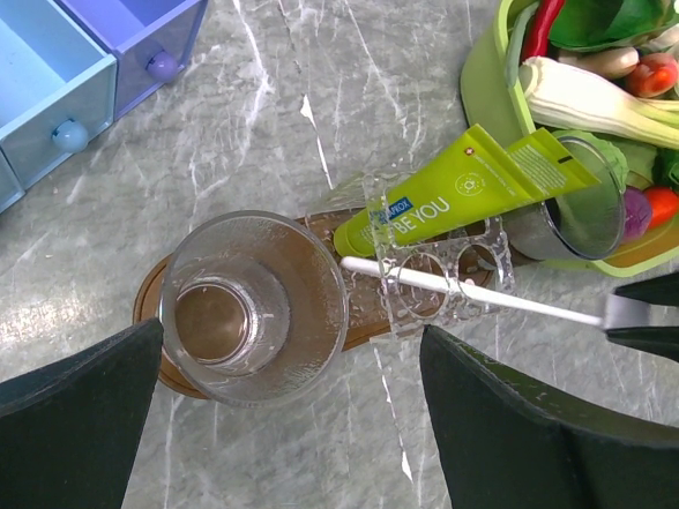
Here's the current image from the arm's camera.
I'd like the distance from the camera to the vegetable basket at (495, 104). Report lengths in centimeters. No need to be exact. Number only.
39
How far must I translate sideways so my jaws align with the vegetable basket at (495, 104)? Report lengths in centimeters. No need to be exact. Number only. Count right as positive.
17
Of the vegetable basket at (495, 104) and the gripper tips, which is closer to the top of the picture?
the vegetable basket at (495, 104)
